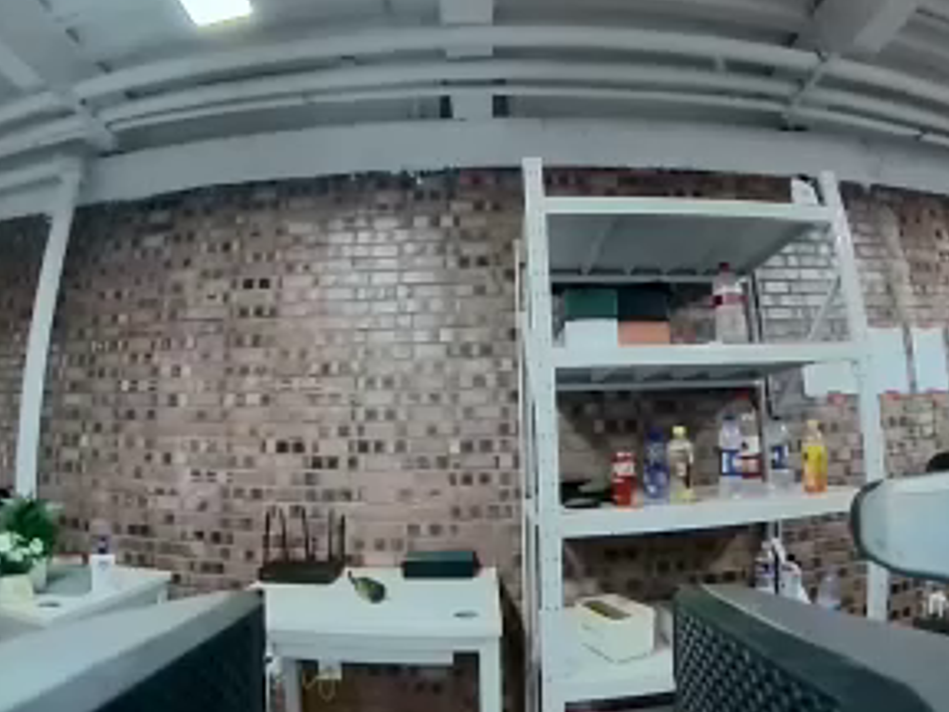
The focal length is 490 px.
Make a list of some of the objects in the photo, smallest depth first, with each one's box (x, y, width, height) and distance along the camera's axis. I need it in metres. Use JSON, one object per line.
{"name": "white tissue box", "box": [571, 594, 86, 69], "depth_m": 1.073}
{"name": "dark green box", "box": [617, 285, 56, 37], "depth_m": 1.297}
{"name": "dark green box", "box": [401, 548, 78, 33], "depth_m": 1.585}
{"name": "white paper sheet", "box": [801, 361, 59, 36], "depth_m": 1.847}
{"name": "white paper sheet", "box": [870, 328, 40, 66], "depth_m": 1.889}

